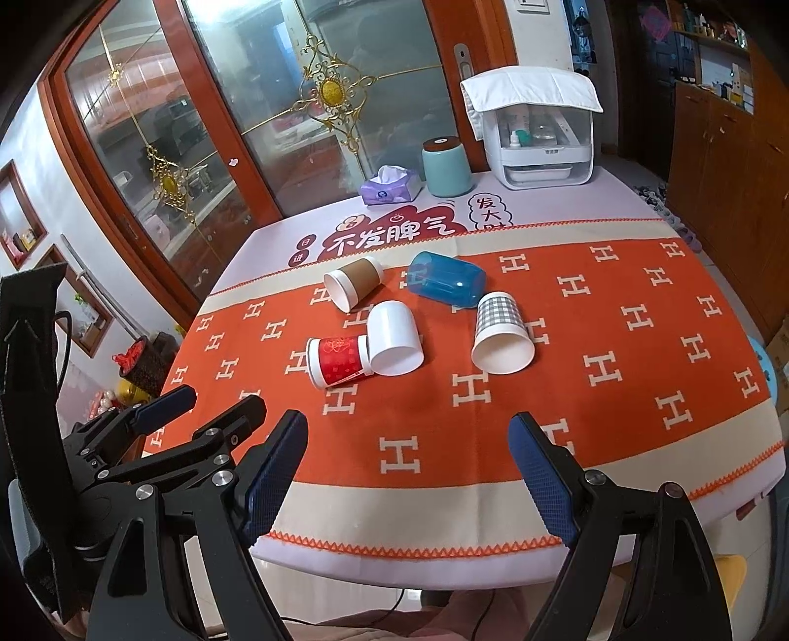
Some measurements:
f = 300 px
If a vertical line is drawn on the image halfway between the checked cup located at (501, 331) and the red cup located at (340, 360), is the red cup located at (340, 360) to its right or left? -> left
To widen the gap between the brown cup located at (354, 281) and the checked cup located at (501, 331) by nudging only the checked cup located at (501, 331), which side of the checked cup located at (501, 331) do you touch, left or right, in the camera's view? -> left
